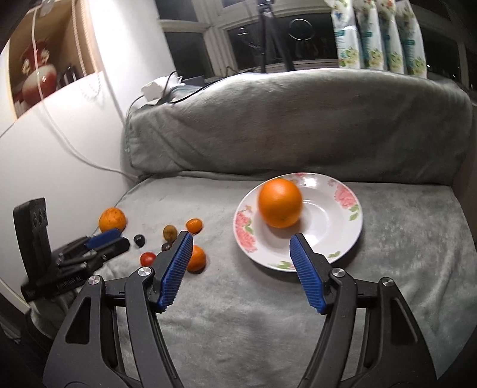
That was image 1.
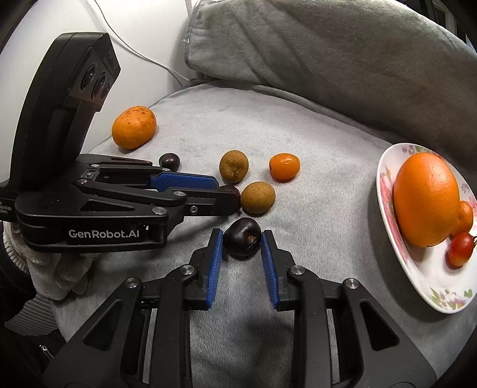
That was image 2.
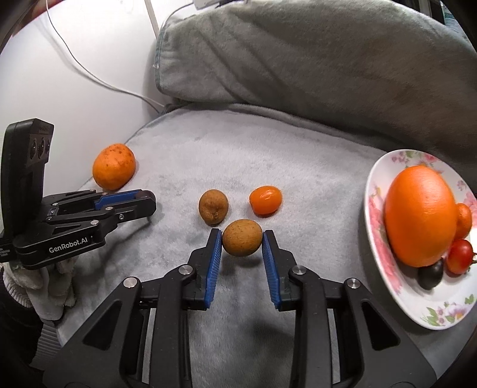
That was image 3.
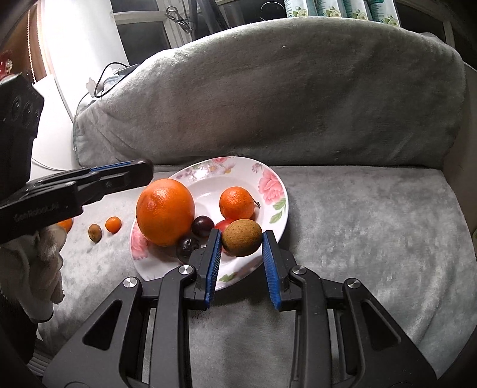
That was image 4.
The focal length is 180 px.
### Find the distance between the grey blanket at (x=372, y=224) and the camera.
15 centimetres.

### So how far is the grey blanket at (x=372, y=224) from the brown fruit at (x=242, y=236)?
14 centimetres.

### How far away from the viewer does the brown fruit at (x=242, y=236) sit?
11 centimetres.

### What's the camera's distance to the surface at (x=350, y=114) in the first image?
22 centimetres.

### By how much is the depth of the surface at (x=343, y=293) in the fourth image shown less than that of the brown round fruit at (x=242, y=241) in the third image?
5 centimetres.

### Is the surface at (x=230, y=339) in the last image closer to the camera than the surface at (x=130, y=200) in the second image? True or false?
False.

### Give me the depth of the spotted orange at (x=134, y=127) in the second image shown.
21 centimetres.

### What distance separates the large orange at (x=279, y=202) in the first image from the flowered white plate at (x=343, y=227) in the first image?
9 centimetres.

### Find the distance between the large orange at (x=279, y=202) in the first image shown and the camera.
22 centimetres.

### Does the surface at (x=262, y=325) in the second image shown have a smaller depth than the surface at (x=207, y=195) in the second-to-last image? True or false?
True.

